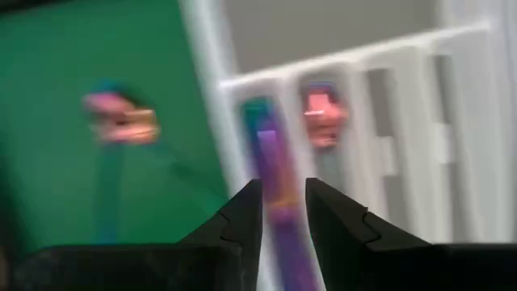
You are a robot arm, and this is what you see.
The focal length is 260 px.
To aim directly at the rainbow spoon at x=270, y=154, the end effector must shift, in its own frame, down.
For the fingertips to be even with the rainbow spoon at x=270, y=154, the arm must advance 0.14 m.
